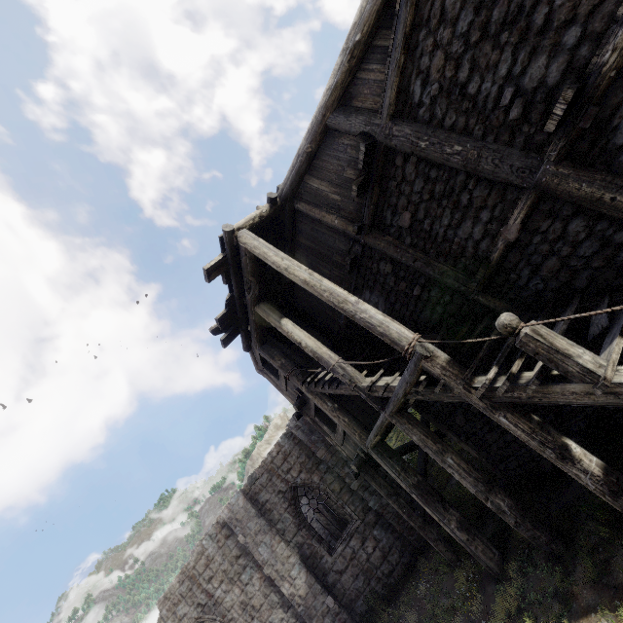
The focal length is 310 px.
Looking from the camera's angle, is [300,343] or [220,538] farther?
[220,538]

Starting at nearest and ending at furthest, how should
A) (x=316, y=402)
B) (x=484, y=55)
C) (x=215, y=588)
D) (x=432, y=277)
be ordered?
1. (x=484, y=55)
2. (x=432, y=277)
3. (x=316, y=402)
4. (x=215, y=588)

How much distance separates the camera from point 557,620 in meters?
4.78

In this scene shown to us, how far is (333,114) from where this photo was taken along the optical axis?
260 inches

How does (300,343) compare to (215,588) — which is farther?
(215,588)

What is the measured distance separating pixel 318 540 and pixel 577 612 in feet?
37.2

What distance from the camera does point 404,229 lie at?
6992 mm

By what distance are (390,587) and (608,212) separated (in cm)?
1480

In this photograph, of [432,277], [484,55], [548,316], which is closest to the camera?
[484,55]

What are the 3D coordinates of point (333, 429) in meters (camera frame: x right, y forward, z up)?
(0.76, 10.74, -4.08)

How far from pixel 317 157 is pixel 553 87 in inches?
185

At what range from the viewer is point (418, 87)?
531cm

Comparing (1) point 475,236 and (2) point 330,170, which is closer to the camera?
(1) point 475,236

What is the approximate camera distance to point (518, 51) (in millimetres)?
4219

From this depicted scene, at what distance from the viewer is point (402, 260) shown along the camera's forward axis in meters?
7.32

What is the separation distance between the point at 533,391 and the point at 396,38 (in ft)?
19.2

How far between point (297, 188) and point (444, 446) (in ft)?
24.0

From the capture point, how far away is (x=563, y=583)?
514 cm

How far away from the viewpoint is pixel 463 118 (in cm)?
506

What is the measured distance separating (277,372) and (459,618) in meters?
8.48

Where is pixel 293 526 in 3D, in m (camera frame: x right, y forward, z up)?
(-0.81, 14.06, -9.69)

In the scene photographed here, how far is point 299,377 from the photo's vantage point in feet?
33.5

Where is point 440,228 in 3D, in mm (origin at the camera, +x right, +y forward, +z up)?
(2638, 6371, 1702)
